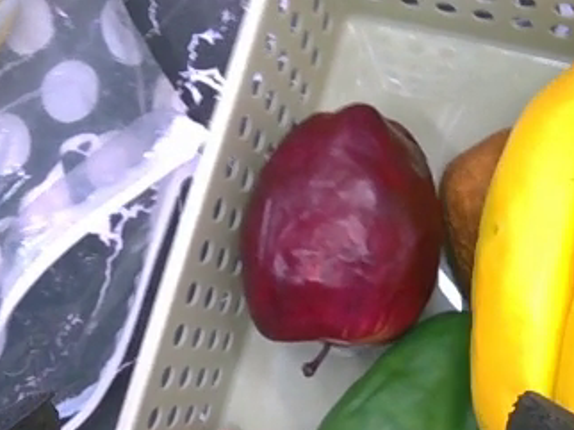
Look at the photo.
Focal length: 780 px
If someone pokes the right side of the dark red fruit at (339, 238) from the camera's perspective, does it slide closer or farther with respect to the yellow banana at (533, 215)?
farther

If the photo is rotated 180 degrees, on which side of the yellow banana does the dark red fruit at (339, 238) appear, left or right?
right

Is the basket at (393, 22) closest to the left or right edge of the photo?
right

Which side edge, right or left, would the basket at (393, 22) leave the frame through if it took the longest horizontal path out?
left

